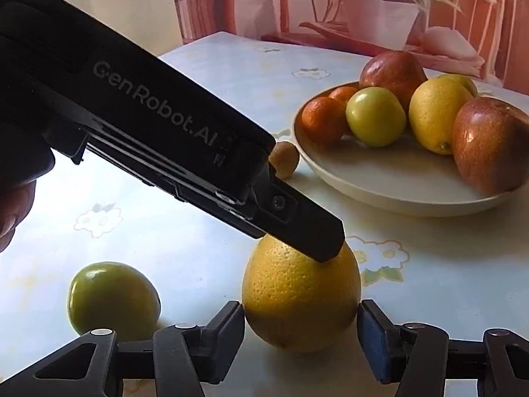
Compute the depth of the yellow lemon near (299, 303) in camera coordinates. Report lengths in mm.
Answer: 122 mm
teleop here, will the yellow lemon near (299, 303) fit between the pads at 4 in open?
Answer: Yes
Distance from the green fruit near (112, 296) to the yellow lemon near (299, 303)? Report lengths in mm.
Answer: 97 mm
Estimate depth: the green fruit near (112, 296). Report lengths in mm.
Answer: 162 mm
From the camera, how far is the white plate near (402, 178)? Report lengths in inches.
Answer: 10.7 in
